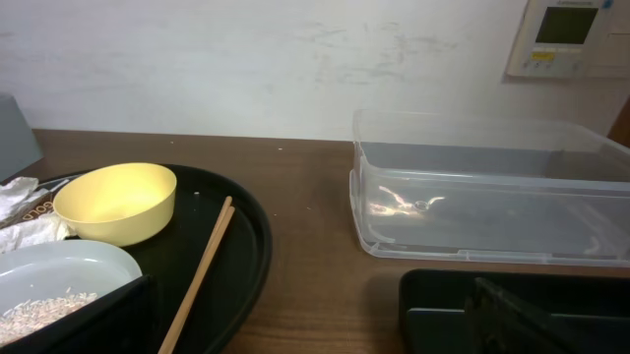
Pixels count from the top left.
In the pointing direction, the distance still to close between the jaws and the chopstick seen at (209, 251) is 18.8 centimetres.
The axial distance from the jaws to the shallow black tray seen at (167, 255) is 19.7 centimetres.
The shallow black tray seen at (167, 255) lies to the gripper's left.
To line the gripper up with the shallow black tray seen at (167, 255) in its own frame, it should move 15.3 centimetres left and 14.4 centimetres down.
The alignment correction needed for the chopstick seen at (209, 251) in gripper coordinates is 10.5 centimetres left and 13.1 centimetres down.
